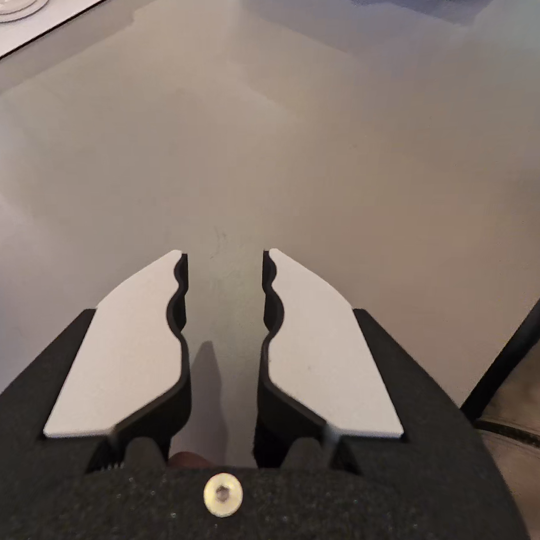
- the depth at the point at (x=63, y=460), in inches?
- 2.0 in.
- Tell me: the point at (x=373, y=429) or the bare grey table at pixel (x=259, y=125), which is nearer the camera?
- The point at (x=373, y=429).
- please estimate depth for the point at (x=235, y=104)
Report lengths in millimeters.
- 271 mm.
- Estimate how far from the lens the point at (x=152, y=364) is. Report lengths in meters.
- 0.072 m.
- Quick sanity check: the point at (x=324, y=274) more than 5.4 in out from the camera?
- Yes.
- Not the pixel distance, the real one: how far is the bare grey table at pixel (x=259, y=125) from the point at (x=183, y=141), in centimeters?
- 6.3 cm.
